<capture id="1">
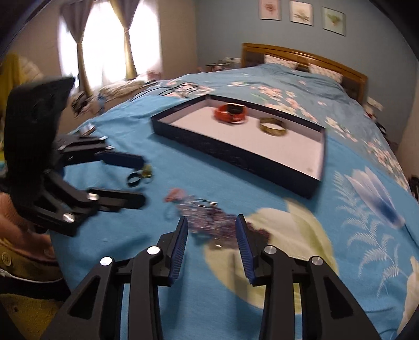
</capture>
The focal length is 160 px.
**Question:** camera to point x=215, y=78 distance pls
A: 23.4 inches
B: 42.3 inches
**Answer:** B

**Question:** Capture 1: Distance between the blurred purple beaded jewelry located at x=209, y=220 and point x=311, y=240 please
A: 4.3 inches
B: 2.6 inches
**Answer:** A

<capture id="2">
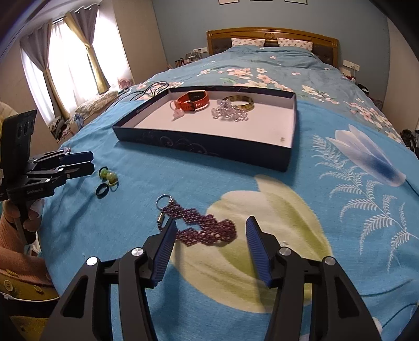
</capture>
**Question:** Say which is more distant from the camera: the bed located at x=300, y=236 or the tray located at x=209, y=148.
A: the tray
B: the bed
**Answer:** A

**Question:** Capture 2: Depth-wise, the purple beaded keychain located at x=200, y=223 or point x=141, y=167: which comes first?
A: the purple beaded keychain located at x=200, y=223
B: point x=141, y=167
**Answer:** A

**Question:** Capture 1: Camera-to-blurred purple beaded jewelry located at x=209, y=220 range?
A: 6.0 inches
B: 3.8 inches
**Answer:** A

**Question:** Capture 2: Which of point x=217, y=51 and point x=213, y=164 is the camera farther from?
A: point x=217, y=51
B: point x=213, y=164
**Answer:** A

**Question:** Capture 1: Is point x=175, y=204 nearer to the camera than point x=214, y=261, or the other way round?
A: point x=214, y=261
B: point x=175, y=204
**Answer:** A

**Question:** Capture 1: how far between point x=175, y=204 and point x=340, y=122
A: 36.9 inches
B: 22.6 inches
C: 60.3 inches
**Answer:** A

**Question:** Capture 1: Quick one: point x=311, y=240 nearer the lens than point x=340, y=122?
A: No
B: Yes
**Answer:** B

